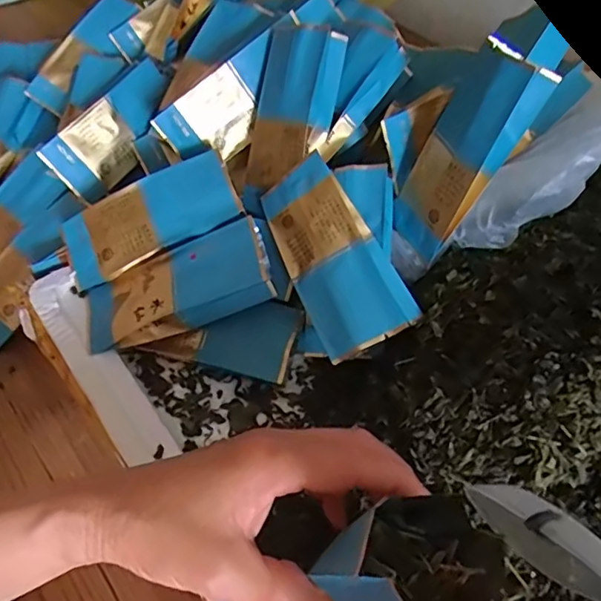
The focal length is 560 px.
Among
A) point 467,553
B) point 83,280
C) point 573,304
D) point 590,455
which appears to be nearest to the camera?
point 467,553

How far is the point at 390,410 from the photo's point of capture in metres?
0.32

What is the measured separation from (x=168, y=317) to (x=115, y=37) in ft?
1.00

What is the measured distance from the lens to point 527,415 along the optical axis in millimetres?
276

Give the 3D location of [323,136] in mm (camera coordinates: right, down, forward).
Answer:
(15, -110, 375)

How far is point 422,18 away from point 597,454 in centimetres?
69.7

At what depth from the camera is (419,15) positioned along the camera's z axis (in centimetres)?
78.0

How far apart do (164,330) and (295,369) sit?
0.310ft

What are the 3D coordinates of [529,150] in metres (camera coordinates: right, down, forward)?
(0.146, -0.096, 0.355)

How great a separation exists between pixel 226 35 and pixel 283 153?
13.6 cm

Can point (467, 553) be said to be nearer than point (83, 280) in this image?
Yes

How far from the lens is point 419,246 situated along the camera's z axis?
1.206 ft

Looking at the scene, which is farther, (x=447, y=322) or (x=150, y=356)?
(x=150, y=356)

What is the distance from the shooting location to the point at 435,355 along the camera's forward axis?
1.075 ft

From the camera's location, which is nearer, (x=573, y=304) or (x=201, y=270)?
(x=573, y=304)

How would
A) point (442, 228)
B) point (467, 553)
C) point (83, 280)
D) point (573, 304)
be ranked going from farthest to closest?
point (83, 280) > point (442, 228) > point (573, 304) > point (467, 553)

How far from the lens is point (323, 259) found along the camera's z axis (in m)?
0.35

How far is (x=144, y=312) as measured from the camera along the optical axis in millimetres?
356

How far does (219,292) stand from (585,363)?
0.678 ft

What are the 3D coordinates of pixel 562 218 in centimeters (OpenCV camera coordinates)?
(18.6, -5.8, 39.4)

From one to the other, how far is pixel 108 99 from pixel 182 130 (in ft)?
0.25

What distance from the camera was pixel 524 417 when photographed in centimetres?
27.5

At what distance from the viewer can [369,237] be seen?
0.35 m
